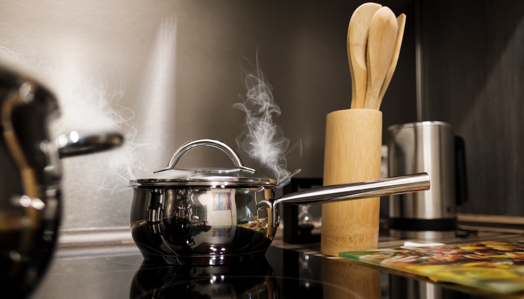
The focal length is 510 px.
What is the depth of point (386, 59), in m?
0.672
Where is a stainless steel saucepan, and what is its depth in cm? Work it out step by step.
Position in the image: (226, 208)
Edge pixels: (130, 221), (428, 183)
Apparent size = sqrt((428 - 130)^2 + (221 - 183)^2) = 300 px
Real size ≈ 32.0 cm
Distance = focal length * real size / apparent size = 510 * 32.0 / 300 = 54.4 cm
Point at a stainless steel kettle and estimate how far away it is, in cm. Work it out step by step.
Position in the image: (441, 172)
Edge pixels: (426, 237), (428, 121)
Apparent size = sqrt((428 - 426)^2 + (237 - 121)^2) = 116 px
Real size ≈ 19.0 cm
Distance = focal length * real size / apparent size = 510 * 19.0 / 116 = 83.5 cm
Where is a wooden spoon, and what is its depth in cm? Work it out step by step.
Position in the image: (380, 52)
Edge pixels: (370, 108), (386, 6)
Apparent size = sqrt((386 - 370)^2 + (108 - 6)^2) = 103 px
Real size ≈ 13.3 cm
Distance = focal length * real size / apparent size = 510 * 13.3 / 103 = 65.9 cm
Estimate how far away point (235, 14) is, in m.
0.876
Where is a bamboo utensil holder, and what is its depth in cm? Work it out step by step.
Position in the image: (351, 168)
Edge pixels: (347, 251), (355, 109)
Apparent size = sqrt((355 - 347)^2 + (251 - 109)^2) = 142 px
Real size ≈ 18.0 cm
Distance = focal length * real size / apparent size = 510 * 18.0 / 142 = 64.6 cm
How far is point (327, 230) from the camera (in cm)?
66.2
